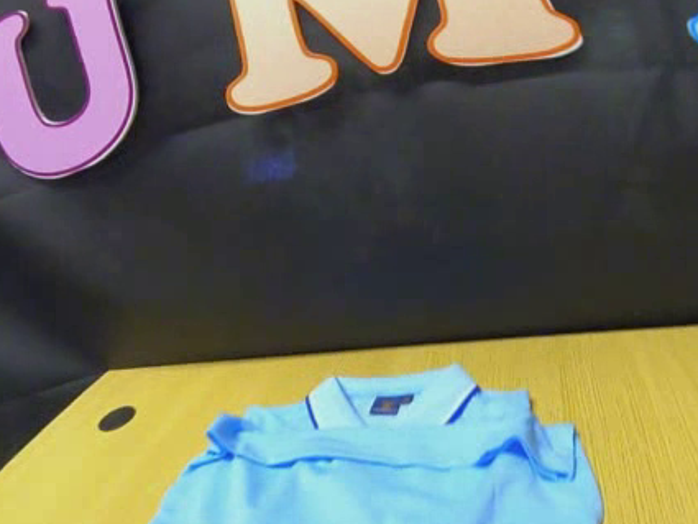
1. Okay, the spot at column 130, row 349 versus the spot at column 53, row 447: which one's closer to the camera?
The spot at column 53, row 447
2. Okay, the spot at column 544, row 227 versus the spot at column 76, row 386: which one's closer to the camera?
The spot at column 544, row 227
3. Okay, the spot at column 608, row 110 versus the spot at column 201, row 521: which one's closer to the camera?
The spot at column 201, row 521
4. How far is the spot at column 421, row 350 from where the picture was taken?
22.9 inches
